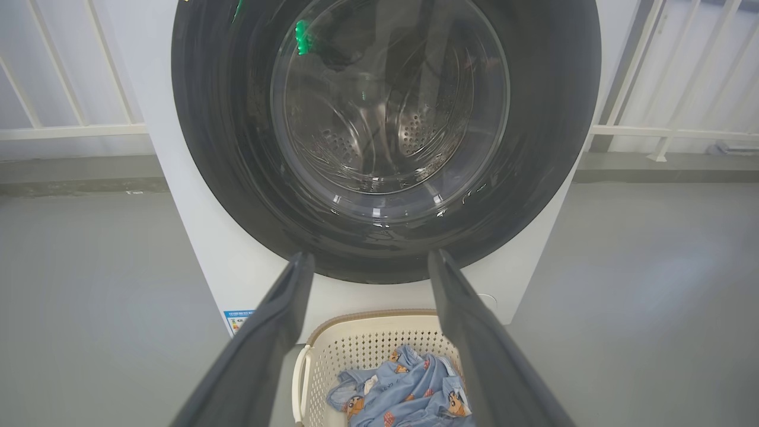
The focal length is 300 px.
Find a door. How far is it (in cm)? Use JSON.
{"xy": [533, 178], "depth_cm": 39.2}
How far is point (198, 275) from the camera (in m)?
0.747
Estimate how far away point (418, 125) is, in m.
0.427
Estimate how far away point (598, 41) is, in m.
0.297
